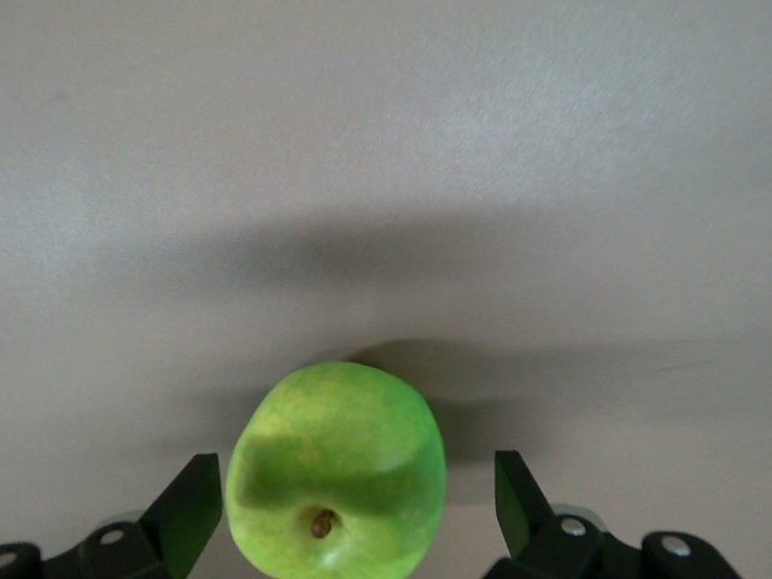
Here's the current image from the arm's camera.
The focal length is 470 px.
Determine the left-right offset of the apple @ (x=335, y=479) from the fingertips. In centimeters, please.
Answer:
left: 0.6
